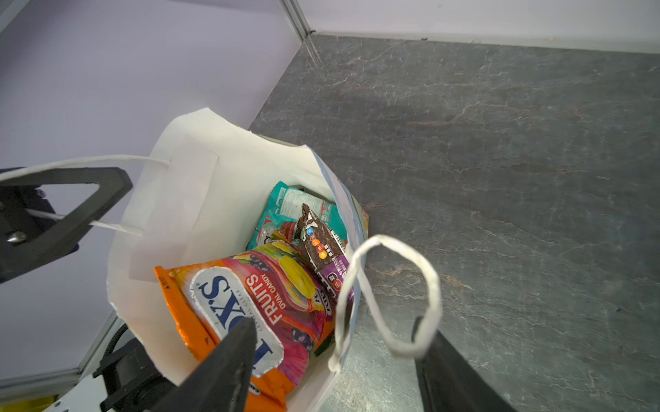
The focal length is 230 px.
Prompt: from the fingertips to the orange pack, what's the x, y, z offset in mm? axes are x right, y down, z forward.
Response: (-61, 19, 108)

